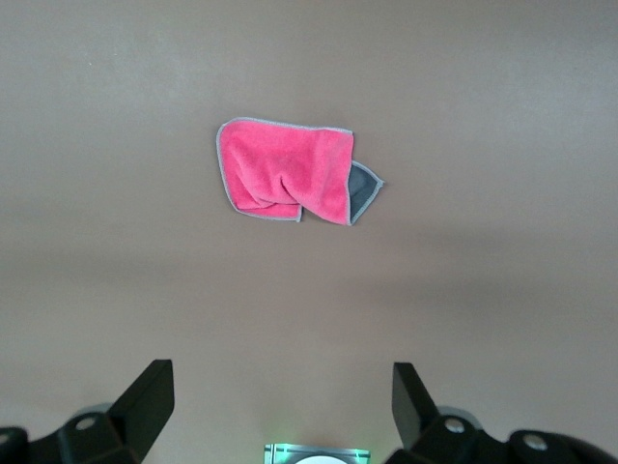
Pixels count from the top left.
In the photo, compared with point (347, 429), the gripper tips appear higher.
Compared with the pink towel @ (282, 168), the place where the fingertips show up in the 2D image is lower.
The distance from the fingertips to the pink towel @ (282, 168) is 41 cm.
